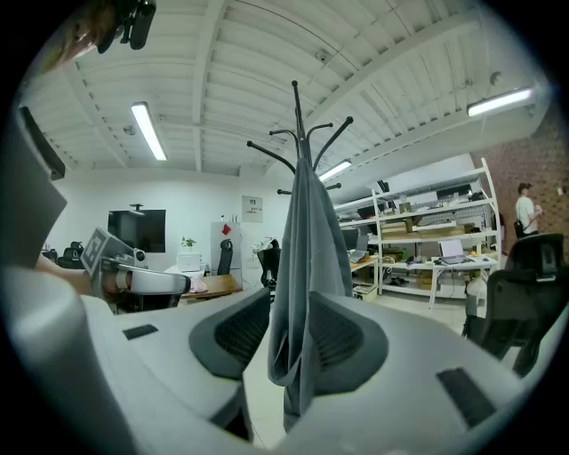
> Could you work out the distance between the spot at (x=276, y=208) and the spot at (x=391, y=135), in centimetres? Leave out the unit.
287.1
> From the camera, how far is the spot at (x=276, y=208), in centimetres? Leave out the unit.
328.0
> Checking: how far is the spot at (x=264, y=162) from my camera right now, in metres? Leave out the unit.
2.854
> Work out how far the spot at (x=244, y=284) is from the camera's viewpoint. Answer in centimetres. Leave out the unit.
262.5
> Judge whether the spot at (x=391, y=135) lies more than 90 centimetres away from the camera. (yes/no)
Yes.
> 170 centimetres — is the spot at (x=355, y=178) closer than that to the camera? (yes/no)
No.
